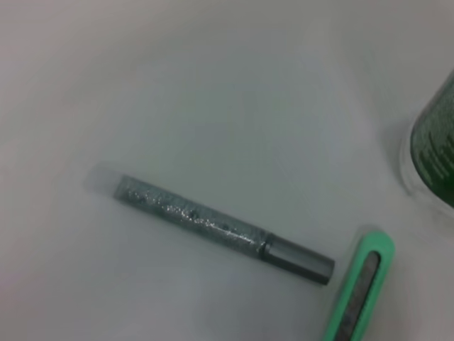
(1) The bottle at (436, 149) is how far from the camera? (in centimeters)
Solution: 16.6 centimeters
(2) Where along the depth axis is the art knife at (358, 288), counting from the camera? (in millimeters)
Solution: 200 millimeters
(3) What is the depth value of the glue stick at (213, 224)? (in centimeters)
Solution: 20.8 centimeters
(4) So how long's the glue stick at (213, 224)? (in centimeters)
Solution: 11.4 centimeters
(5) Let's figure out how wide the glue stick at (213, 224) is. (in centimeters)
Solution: 1.4 centimeters
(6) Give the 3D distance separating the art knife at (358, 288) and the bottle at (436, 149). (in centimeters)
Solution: 7.4 centimeters
